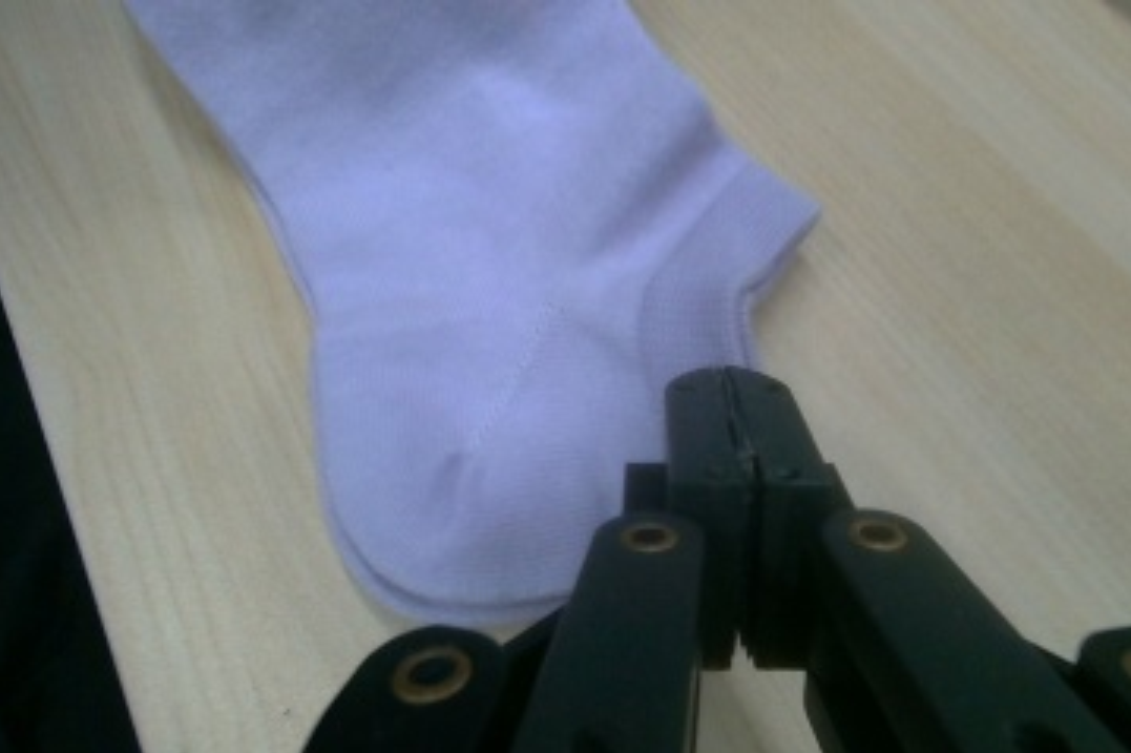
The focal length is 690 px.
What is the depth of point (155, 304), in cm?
13.5
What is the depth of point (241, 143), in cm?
13.4
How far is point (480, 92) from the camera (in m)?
0.132
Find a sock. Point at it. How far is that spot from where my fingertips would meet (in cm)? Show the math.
Where the fingertips would meet: pixel (711, 418), depth ≈ 11.2 cm
Sock: pixel (533, 231), depth ≈ 11.8 cm
Forward = object depth − fingertip depth = 11.8 − 11.2 = 0.6 cm
Right of the fingertips ≈ -3.0 cm
Down from the fingertips ≈ -3.2 cm
Total distance = √(forward² + right² + down²) = √(0.6² + (-3.0)² + (-3.2)²) = 4.4 cm
